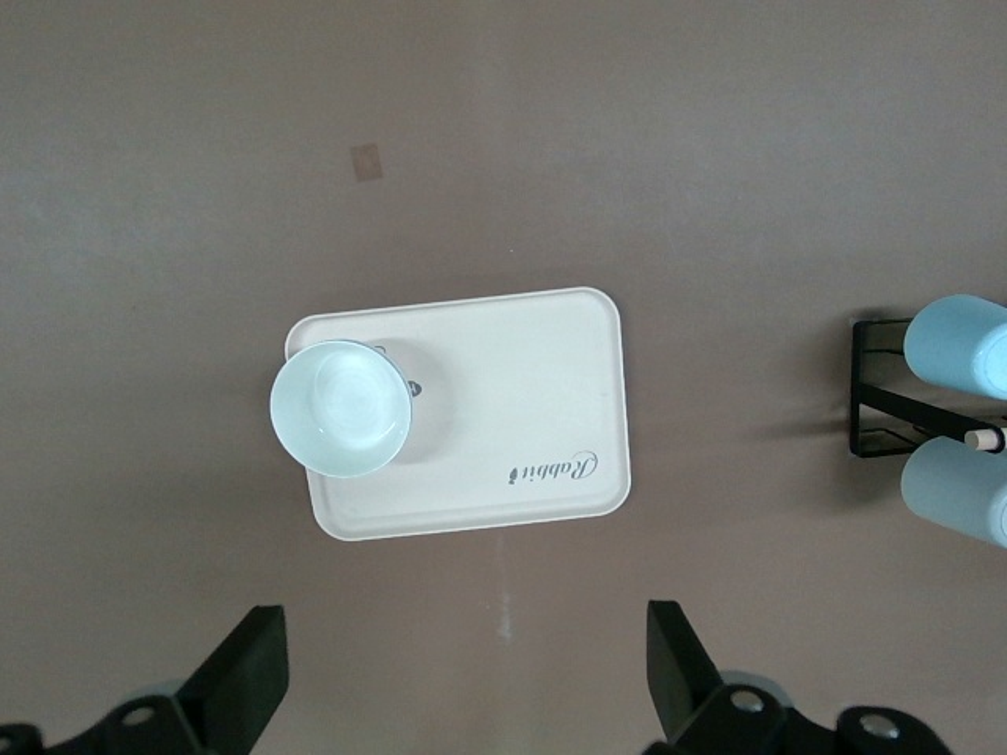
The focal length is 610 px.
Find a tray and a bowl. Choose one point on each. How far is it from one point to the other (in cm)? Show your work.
Tray: pixel (521, 394), depth ≈ 57.4 cm
Bowl: pixel (339, 409), depth ≈ 55.4 cm
Gap in the image plane ≈ 16.7 cm
Depth gap = 57.4 − 55.4 = 2.0 cm
Straight-line distance = √(gap in the image plane² + depth gap²) = √(16.7² + 2.0²) = 16.8 cm
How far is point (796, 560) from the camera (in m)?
0.61
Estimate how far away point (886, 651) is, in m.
0.63
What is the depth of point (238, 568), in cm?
60.6
